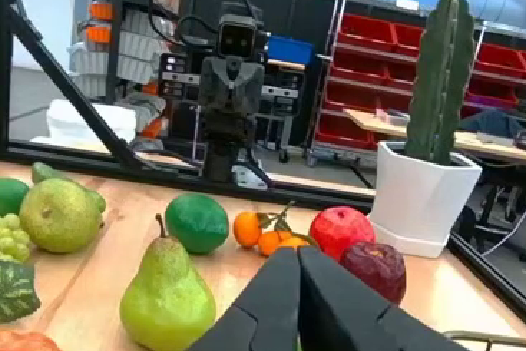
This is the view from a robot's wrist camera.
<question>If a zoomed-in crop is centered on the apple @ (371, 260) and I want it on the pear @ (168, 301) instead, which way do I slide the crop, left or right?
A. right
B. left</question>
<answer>B</answer>
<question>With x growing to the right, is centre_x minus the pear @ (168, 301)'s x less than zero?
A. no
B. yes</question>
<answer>A</answer>
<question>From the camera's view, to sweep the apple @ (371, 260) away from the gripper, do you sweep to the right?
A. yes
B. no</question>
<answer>A</answer>
